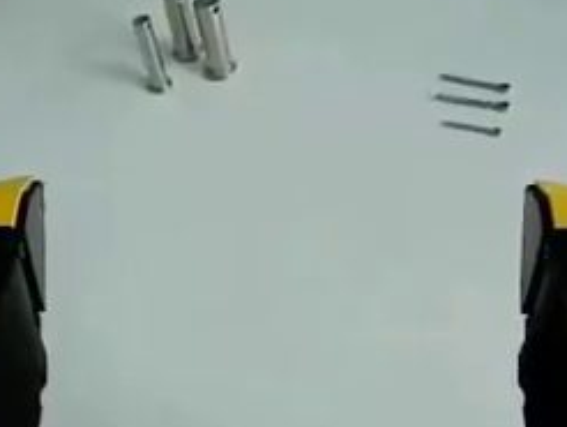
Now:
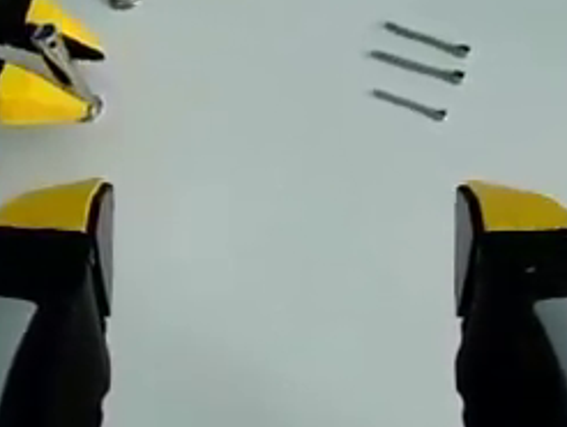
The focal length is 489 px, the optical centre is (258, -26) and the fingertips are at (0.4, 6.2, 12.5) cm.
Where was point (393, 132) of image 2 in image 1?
[462, 148]
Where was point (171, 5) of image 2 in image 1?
[263, 74]
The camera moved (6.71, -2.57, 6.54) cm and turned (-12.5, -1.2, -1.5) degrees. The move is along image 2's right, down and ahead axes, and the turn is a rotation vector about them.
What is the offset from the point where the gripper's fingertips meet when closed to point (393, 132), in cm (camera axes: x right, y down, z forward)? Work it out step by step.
In image 1: (462, 148)
Lens distortion: too large to triangulate
Depth: about 22.3 cm
Right of the camera: about 6.6 cm
Down from the camera: about 7.7 cm
Offset = (right, down, depth) - fingertips = (6.6, 7.7, 22.3) - (0.4, 6.2, 12.5) = (6.2, 1.5, 9.8) cm
Between the fingers? no
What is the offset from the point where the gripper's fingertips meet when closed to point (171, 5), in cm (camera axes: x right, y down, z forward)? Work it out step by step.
In image 1: (263, 74)
Lens distortion: small
Without the rotation = (263, 74) rotated by (12.5, 1.2, 1.5) degrees = (272, -34)
Shift in x = 272 - 171 = 101 px
Pixels from centre = 272 - 258 = 14 px
Depth = (focal length * move right - pixels from centre * move ahead) / shift = (489 * 6.71 - 14 * 6.54) / 101 = (3281.19 - 91.56) / 101 = 3189.63 / 101 = 31.6 cm
Right of the camera = (x - centre x) * depth / focal length = (171 - 258) * 31.6 / 489 = -5.6 cm
Down from the camera = (y - centre y) * depth / focal length = (5 - (-26)) * 31.6 / 489 = 2.0 cm
Offset = (right, down, depth) - fingertips = (-5.6, 2.0, 31.6) - (0.4, 6.2, 12.5) = (-6.0, -4.2, 19.1) cm
Between the fingers? no
